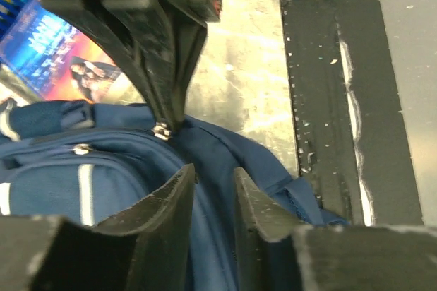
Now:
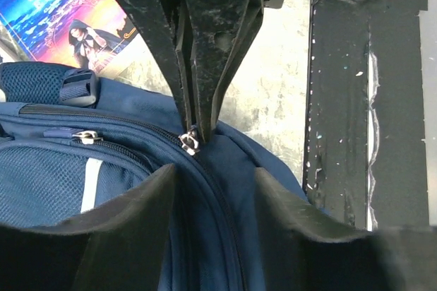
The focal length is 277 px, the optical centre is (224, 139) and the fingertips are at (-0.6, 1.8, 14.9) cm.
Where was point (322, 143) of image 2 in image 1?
[310, 129]
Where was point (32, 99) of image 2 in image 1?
[41, 133]
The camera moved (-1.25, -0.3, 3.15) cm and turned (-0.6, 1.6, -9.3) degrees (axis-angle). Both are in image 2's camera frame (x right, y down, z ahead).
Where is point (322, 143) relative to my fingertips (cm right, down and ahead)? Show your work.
Same point in image 1: (310, 129)
Lens distortion: small
With the camera's turn undone = (310, 129) rotated by (0.6, -1.6, 9.3) degrees = (302, 139)
Disparity in x = 302 - 322 = -20 px
Pixels from centre = 302 - 224 = 78 px
Depth = (focal length · move right - pixels from centre · move ahead) / disparity = (277 · (-1.25) - 78 · 3.15) / (-20) = (-346.25 - 245.7) / (-20) = -591.95 / (-20) = 29.6 cm
Right of the camera = (x - centre x) · depth / focal length = (322 - 224) · 29.6 / 277 = 10.5 cm
Down from the camera = (y - centre y) · depth / focal length = (143 - 139) · 29.6 / 277 = 0.4 cm
Offset = (right, down, depth) - fingertips = (10.5, 0.4, 29.6) - (-0.6, 1.8, 14.9) = (11.1, -1.4, 14.7) cm
Would the fingertips close on that exact spot? no
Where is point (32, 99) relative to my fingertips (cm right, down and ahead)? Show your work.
Same point in image 1: (41, 133)
Lens distortion: small
With the camera's turn undone = (41, 133) rotated by (0.6, -1.6, 9.3) degrees = (33, 99)
Disparity in x = 33 - 32 = 1 px, too small to triangulate
Depth by eye ≈ 23.2 cm
Right of the camera ≈ -16.3 cm
Down from the camera ≈ -3.4 cm
Offset = (right, down, depth) - fingertips = (-16.3, -3.4, 23.2) - (-0.6, 1.8, 14.9) = (-15.7, -5.2, 8.3) cm
Would the fingertips close on that exact spot? no
